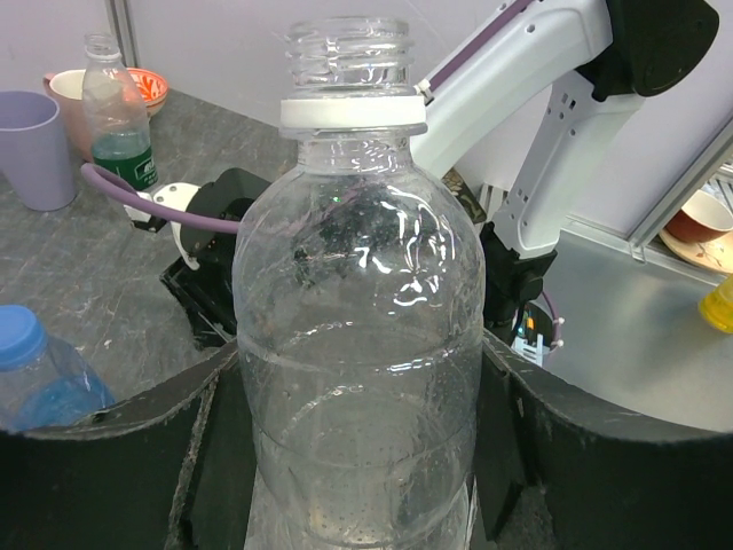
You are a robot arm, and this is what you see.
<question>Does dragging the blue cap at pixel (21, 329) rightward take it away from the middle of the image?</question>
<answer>no</answer>
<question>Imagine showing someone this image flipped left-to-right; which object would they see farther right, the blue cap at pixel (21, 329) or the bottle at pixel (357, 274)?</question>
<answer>the blue cap</answer>
